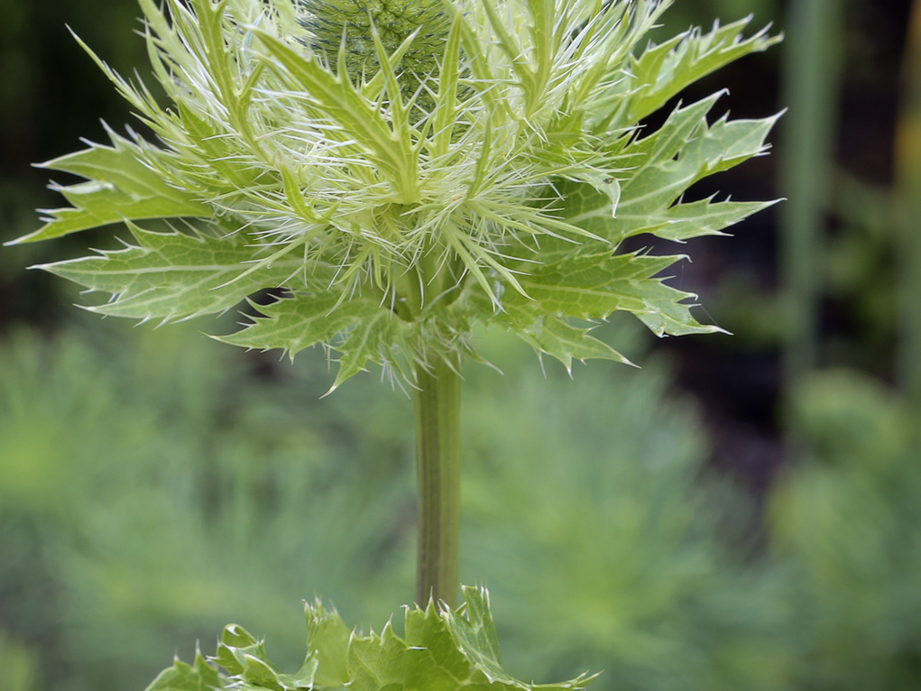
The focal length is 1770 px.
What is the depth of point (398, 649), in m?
0.246
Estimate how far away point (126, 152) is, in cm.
25.5
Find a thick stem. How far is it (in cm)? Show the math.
Location: (437, 483)
Edges: (437, 359), (437, 602)
Size in the image = 602 - 359 = 243 px
Actual size ≈ 3.6 cm
Distance = focal length * actual size / size in the image = 1770 * 3.6 / 243 = 26.2 cm
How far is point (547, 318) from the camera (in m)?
0.254
